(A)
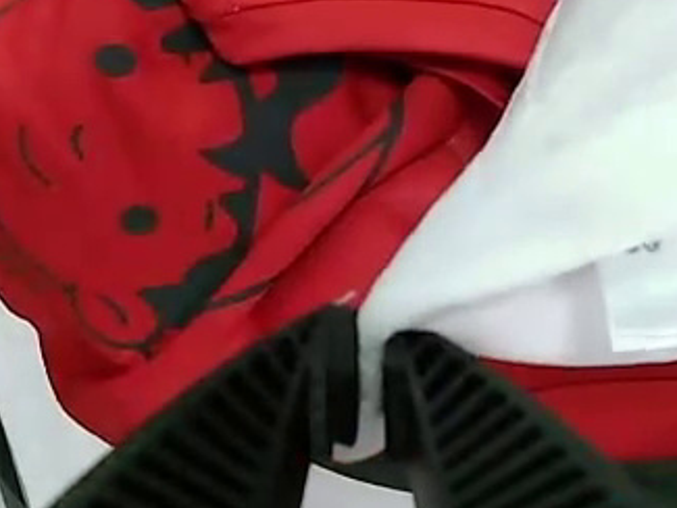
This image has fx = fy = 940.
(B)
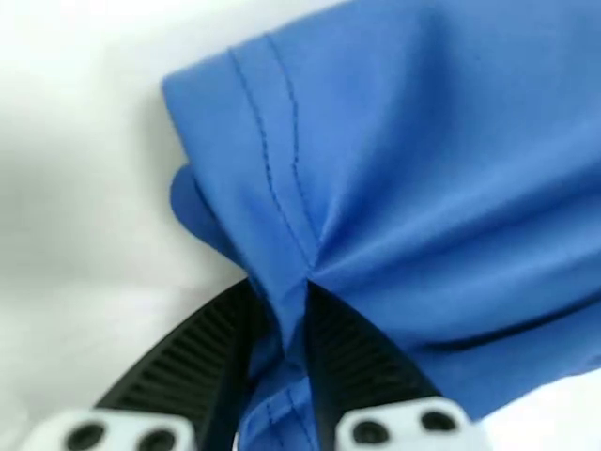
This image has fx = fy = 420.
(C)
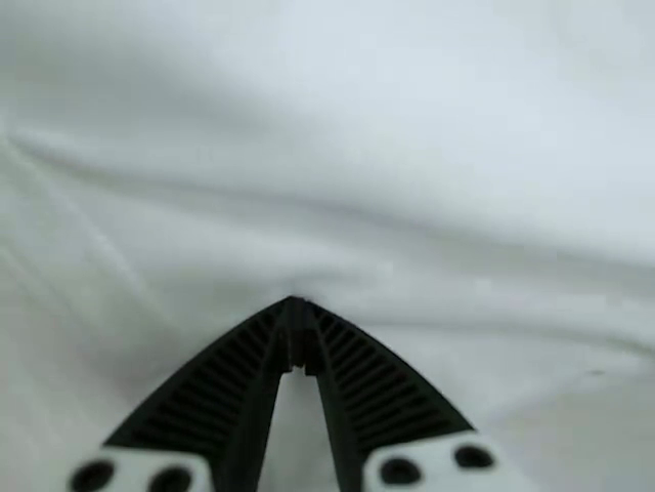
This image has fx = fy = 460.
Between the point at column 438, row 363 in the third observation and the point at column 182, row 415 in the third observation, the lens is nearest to the point at column 182, row 415 in the third observation.
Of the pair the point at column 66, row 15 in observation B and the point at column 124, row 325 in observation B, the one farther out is the point at column 124, row 325 in observation B.
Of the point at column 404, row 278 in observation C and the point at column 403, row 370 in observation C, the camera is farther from the point at column 404, row 278 in observation C.
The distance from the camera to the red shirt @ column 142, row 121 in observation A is 10.0 inches.
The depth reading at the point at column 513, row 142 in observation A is 6.0 inches.
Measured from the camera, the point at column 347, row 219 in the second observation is 4.8 inches away.
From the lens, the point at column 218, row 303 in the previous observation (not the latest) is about 4.4 inches away.
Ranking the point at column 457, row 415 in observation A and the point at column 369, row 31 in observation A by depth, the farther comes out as the point at column 369, row 31 in observation A.
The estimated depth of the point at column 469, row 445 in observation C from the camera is 3.4 inches.
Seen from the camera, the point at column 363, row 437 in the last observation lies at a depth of 3.6 inches.
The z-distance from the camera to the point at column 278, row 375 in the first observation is 4.7 inches.
